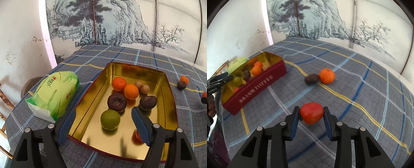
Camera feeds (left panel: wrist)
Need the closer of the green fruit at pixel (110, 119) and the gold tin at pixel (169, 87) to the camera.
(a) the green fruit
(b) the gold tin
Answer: a
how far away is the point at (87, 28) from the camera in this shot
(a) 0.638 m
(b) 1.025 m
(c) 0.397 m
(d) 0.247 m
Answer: a
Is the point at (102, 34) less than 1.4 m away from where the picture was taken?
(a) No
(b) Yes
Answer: b
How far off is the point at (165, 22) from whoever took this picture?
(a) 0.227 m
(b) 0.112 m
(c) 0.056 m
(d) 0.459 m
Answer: d
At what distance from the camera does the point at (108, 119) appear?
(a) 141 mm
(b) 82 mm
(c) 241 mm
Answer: a
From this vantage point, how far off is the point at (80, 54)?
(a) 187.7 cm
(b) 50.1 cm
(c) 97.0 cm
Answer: b
